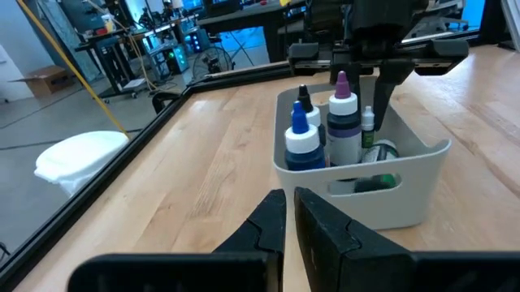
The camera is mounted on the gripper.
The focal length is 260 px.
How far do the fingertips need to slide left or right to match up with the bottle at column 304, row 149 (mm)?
24 millimetres to the right or so.
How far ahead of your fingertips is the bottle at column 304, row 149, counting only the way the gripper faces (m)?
Approx. 0.107 metres.
